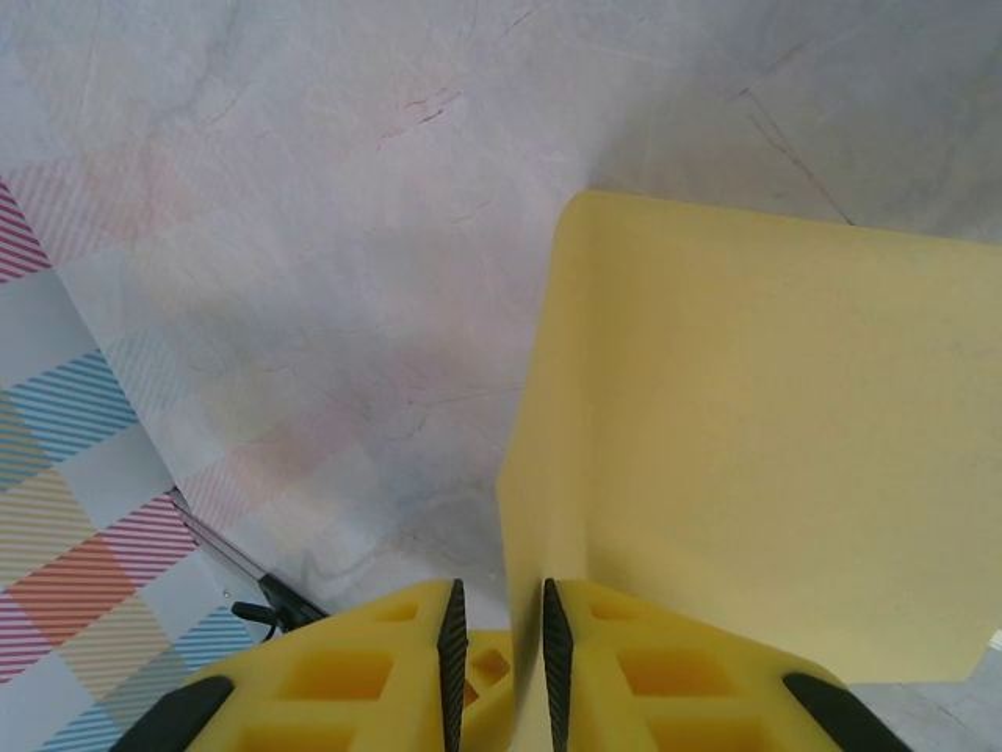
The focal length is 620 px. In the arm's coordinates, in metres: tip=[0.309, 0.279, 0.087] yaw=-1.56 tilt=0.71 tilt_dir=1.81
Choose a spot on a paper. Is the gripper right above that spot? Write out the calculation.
Paper: at (752, 441)
Spot straight below the gripper: (709, 388)
Gap right in the image: about 0.012 m
Gap up in the image: about -0.010 m
Image right, in the arm's axes = (cos(yaw), sin(yaw)) = (cos(-1.56), sin(-1.56)) = (0.011, -1.000)
Image up, in the arm's axes = (-sin(yaw), cos(yaw)) = (1.000, 0.011)
Move = gap right * image right + gap up * image up = 0.012 * (0.011, -1.000) + (-0.010) * (1.000, 0.011) = (-0.010, -0.012) m
Goal = tip + move = (0.309, 0.279) + (-0.010, -0.012) = (0.299, 0.267) m
Distance to move = sqrt((-0.010)^2 + (-0.012)^2) = 0.016 m
Lined up (within 0.02 m)? 0.016 < 0.02, so yes
